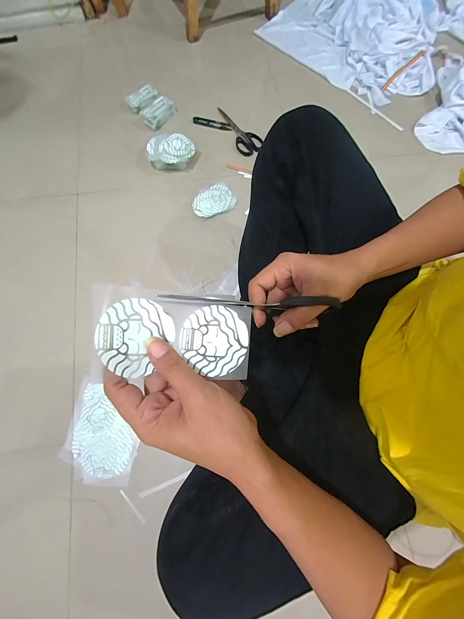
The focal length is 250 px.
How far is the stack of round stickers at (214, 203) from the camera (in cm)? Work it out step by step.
Opposite edges: (193, 211), (232, 192)
Actual size ≈ 11.3 cm
Size in pixels = √((232 - 193)² + (211 - 192)²) = 43 px
Depth = focal length × actual size / size in pixels = 250 × 11.3 / 43 = 65.7 cm
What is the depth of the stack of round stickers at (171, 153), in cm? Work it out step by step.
Opposite edges: (146, 150), (195, 150)
Actual size ≈ 13.3 cm
Size in pixels = 195 - 146 = 49 px
Depth = focal length × actual size / size in pixels = 250 × 13.3 / 49 = 67.9 cm
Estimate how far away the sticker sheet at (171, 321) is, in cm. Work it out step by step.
Opposite edges: (93, 337), (250, 337)
Actual size ≈ 14.5 cm
Size in pixels = 250 - 93 = 157 px
Depth = focal length × actual size / size in pixels = 250 × 14.5 / 157 = 23.1 cm
